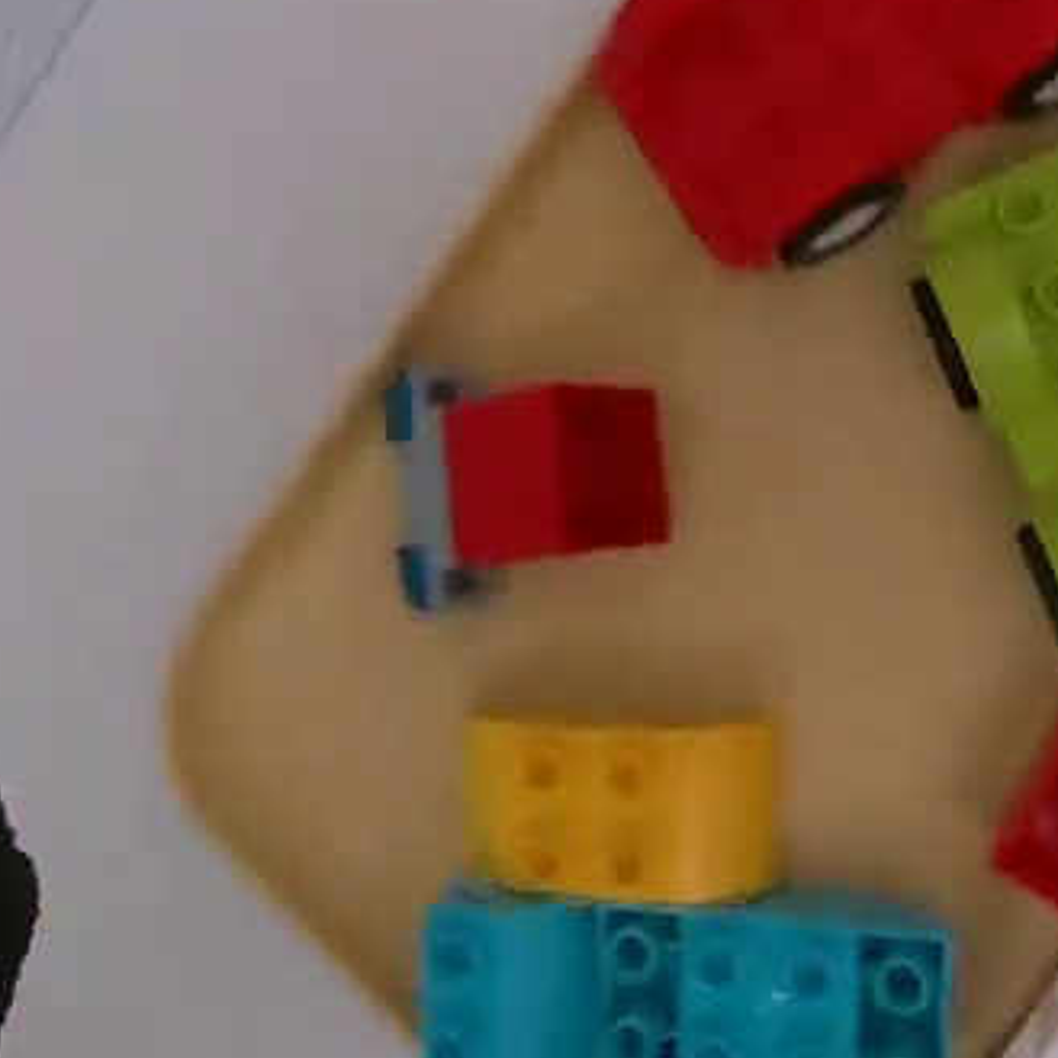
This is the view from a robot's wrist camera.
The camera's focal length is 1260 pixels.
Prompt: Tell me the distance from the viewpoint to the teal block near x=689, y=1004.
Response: 234 millimetres.

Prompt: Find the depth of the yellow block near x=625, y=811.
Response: 239 millimetres.

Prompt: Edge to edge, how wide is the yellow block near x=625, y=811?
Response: 33 millimetres.

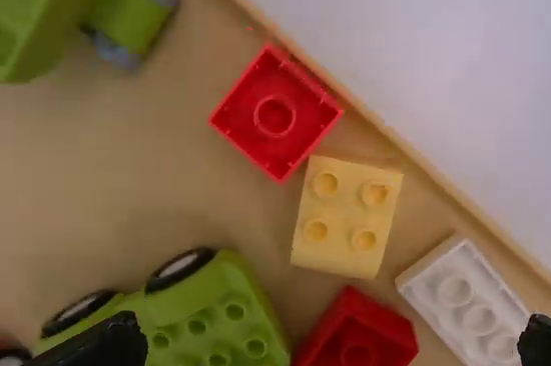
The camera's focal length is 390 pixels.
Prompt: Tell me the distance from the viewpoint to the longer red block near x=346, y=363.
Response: 145 millimetres.

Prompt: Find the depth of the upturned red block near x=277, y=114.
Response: 125 millimetres.

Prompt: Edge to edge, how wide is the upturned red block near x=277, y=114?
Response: 31 millimetres.

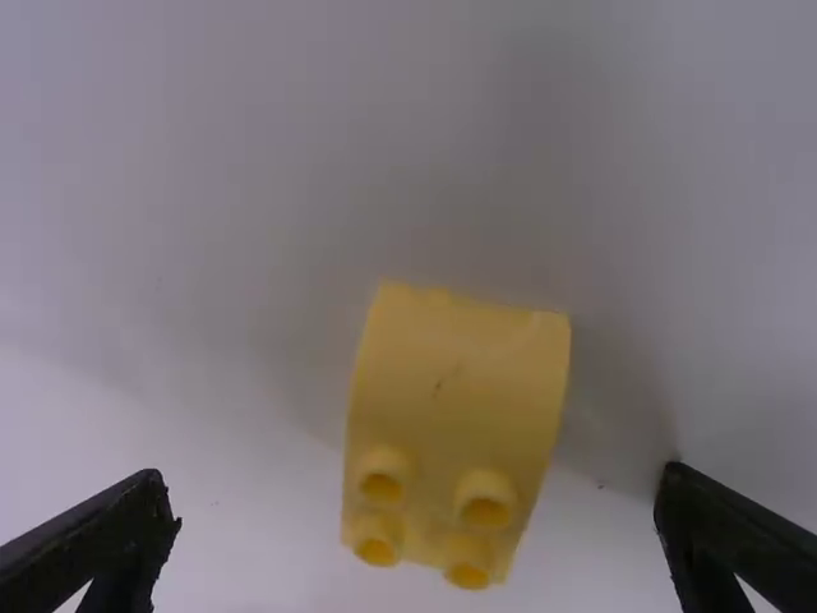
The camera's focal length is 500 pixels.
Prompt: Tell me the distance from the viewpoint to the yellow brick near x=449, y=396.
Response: 75 millimetres.

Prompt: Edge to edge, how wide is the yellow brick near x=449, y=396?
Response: 32 millimetres.

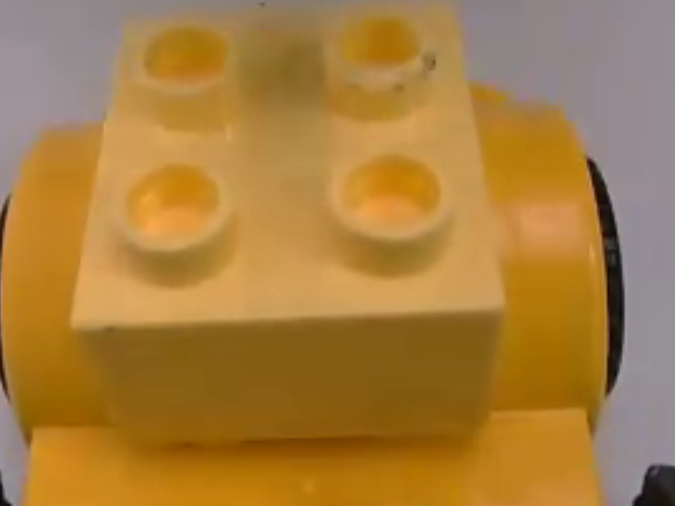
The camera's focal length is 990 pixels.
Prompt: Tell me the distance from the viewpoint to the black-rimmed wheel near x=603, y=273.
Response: 88 millimetres.

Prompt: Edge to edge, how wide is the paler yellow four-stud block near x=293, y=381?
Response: 32 millimetres.

